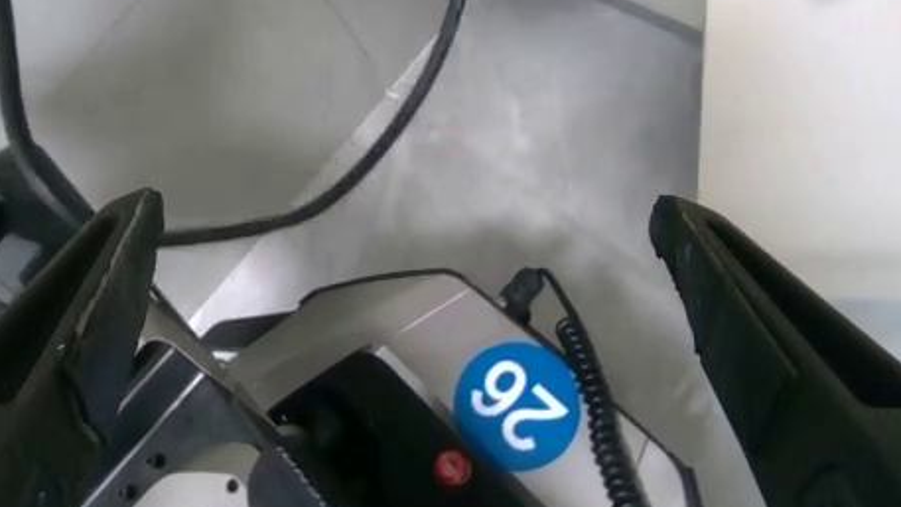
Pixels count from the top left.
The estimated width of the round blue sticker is 0.096 m.
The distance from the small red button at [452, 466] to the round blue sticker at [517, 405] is 0.070 m.
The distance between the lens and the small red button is 0.499 m.
